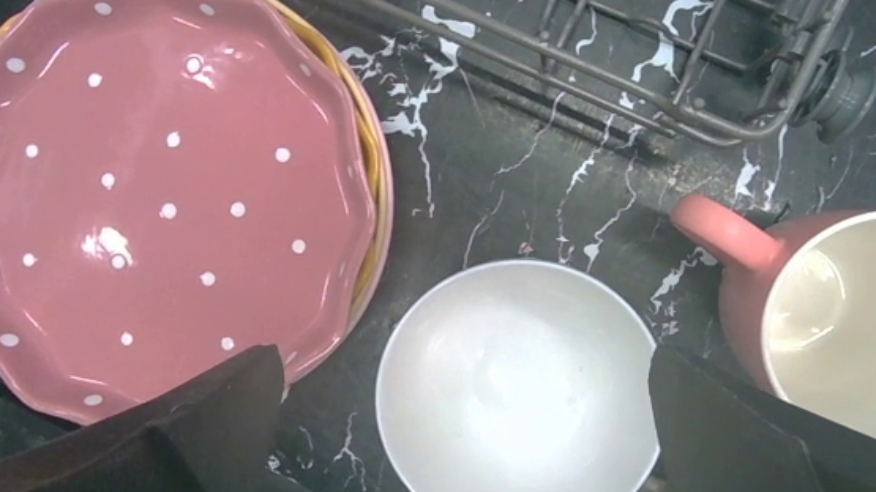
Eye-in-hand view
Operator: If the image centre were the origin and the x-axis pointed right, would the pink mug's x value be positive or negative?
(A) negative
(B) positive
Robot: B
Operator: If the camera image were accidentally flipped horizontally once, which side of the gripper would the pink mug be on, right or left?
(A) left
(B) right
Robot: A
